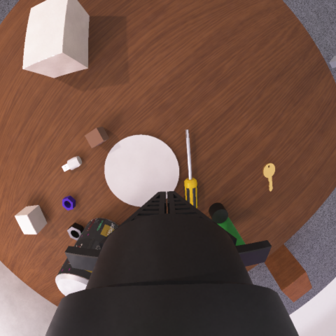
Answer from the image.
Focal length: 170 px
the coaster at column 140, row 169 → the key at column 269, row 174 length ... 191mm
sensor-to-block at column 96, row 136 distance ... 188mm
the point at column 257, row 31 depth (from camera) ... 173mm
